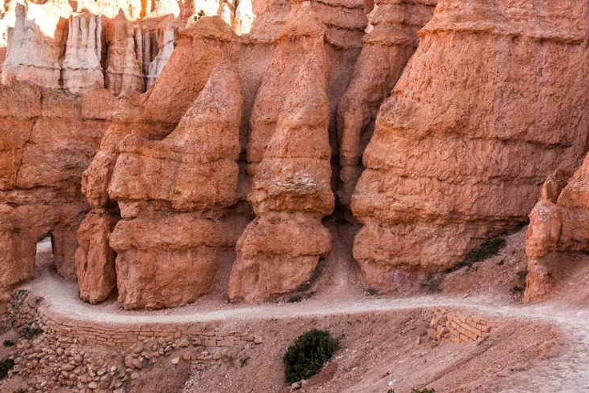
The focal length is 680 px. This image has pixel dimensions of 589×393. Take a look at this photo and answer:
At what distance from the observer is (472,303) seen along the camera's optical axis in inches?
783

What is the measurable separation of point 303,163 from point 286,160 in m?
0.65

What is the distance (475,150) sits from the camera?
912 inches

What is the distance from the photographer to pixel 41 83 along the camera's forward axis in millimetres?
48272

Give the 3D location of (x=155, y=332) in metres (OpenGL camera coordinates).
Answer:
(-4.56, -4.46, -22.78)

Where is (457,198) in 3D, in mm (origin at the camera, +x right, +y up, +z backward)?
(5546, -46, -23205)

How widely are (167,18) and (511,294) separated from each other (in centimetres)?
4222

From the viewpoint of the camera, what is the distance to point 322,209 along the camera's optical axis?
24.8m

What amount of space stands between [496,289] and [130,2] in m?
45.5

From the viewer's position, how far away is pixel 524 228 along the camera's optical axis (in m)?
23.2

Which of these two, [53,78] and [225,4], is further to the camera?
[225,4]

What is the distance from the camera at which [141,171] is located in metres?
25.1

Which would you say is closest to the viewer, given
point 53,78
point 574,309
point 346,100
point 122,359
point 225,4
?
point 574,309

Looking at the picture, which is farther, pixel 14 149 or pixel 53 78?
pixel 53 78

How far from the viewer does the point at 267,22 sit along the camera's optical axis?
29.2 metres

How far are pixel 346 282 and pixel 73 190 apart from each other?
12.6 m

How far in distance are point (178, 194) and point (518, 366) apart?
16.5 metres

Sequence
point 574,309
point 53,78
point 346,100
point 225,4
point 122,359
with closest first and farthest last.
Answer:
point 574,309 < point 122,359 < point 346,100 < point 53,78 < point 225,4

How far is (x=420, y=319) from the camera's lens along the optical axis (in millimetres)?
19452

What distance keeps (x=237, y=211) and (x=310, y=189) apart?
392cm

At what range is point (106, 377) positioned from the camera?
22323 mm

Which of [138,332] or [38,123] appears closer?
[138,332]

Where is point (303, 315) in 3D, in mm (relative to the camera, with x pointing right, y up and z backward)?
(294, -3734, -21656)
